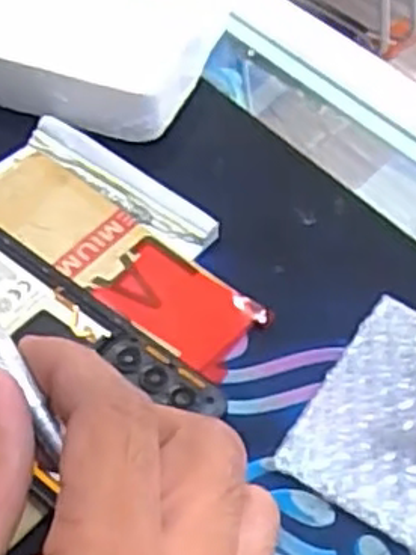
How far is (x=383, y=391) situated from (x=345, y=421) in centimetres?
2.0

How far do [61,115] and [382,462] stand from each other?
23.2 cm

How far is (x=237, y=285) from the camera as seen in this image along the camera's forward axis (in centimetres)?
38.9

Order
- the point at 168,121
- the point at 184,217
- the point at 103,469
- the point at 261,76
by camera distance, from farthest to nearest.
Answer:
the point at 261,76, the point at 168,121, the point at 184,217, the point at 103,469

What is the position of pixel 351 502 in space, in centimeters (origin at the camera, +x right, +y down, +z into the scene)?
(5.1, 8.0, 31.8)

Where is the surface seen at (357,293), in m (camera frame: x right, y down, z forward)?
(0.063, 0.007, 0.379)

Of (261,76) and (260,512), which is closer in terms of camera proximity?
(260,512)

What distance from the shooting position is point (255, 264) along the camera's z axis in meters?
0.394

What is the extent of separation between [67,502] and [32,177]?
0.809 ft

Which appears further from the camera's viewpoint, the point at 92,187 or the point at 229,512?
the point at 92,187

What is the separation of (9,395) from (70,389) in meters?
0.023

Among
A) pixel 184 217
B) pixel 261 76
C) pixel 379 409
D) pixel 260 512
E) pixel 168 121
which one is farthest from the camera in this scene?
pixel 261 76

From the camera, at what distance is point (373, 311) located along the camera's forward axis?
0.370 metres

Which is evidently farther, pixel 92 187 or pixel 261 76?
pixel 261 76

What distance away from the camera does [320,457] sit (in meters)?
0.330

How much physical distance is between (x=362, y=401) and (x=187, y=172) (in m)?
0.145

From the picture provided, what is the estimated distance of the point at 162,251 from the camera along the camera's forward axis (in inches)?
15.55

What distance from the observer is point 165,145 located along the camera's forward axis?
43.7 centimetres

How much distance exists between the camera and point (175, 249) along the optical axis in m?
0.396

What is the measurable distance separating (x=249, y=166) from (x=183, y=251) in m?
0.062

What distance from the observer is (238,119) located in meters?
0.453

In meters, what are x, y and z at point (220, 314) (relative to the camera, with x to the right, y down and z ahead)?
(0.005, 0.016, 0.373)

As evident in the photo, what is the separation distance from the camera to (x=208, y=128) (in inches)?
17.59
